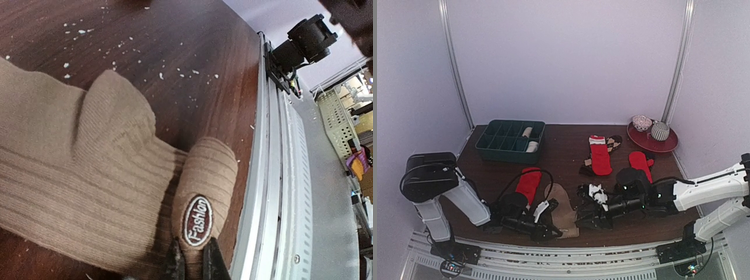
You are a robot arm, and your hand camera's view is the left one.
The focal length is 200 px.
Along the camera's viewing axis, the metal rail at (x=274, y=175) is 19.9 cm out.
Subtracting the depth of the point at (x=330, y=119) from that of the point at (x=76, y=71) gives -39.5 cm.
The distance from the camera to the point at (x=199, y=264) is 7.0 cm.
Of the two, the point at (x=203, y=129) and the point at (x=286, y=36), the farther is the point at (x=286, y=36).
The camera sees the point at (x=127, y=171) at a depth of 9.1 cm.
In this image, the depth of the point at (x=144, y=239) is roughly 8.4 cm.
